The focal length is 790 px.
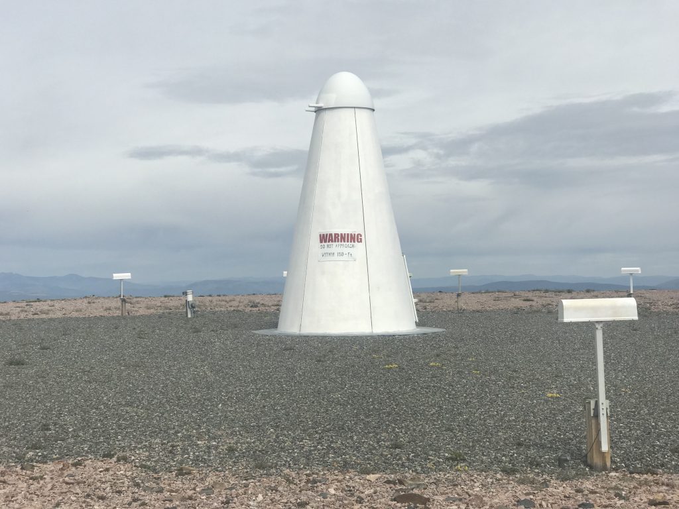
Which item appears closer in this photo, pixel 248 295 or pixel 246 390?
pixel 246 390

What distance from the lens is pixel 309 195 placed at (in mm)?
19141

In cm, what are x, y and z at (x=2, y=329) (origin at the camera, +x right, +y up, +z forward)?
(-1029, -228, 2405)

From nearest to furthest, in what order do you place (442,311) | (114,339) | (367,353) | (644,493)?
(644,493) → (367,353) → (114,339) → (442,311)

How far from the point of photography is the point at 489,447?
30.2 feet

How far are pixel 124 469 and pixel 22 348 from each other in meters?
11.1

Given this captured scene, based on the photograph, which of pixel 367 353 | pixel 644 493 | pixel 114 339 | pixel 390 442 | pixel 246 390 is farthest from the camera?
pixel 114 339

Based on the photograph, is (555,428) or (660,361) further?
(660,361)

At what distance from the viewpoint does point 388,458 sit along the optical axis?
28.8 ft

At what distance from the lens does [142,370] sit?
48.9 ft

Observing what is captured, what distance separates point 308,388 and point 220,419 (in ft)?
7.38

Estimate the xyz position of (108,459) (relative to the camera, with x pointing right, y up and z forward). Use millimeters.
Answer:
(-2642, -2347, 9008)

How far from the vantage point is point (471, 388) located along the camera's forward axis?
12.5m

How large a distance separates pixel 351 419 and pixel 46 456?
12.6ft

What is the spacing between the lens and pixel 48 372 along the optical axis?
49.0 feet

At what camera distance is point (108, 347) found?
714 inches

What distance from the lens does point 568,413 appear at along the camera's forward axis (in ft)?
35.8

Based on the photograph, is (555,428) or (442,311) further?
(442,311)

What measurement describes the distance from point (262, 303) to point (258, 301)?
1915mm

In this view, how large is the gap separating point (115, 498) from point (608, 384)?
8717 mm

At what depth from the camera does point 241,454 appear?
9070 millimetres

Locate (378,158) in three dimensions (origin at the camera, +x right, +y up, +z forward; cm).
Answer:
(98, 239, 1955)

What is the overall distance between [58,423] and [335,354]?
642 cm
